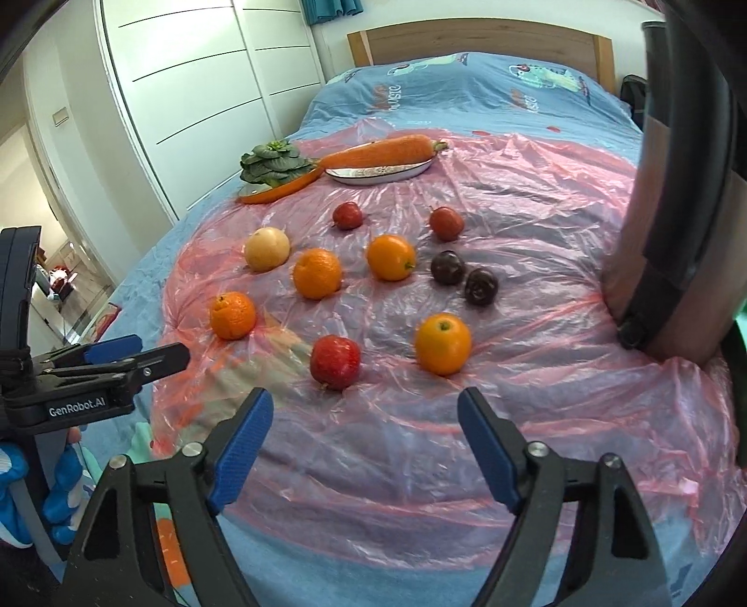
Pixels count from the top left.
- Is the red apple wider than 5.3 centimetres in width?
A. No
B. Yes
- A
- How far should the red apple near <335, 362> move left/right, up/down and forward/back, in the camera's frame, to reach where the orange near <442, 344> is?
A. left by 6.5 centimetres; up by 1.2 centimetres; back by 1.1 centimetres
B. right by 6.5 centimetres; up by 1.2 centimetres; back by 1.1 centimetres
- B
